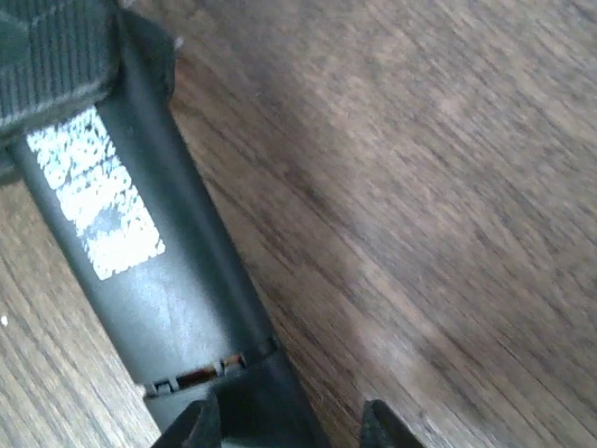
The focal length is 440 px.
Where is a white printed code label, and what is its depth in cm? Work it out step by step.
Location: (74, 150)
Endpoints: (60, 123), (133, 266)
Apparent size = sqrt((133 - 60)**2 + (266 - 123)**2) = 161 px
Real size ~ 3.2 cm
Depth = focal length * real size / apparent size = 440 * 3.2 / 161 = 8.7 cm
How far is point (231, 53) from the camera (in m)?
0.12
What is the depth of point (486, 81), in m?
0.10
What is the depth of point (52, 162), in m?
0.09
